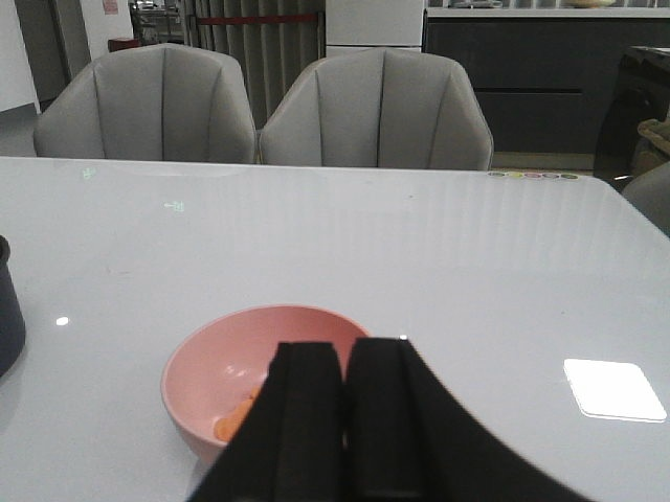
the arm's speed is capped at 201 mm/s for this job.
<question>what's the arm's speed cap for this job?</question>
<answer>the arm's speed is capped at 201 mm/s.</answer>
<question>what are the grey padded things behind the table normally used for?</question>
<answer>sitting on</answer>
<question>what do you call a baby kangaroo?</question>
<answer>a joey</answer>
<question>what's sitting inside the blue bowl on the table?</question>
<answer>the bowl is pink, with something orange inside</answer>
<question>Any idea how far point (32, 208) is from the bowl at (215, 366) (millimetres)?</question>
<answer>approx. 505 millimetres</answer>
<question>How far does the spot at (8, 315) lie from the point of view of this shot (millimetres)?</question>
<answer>approx. 399 millimetres</answer>
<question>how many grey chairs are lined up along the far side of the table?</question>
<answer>there are two grey chairs along the far side.</answer>
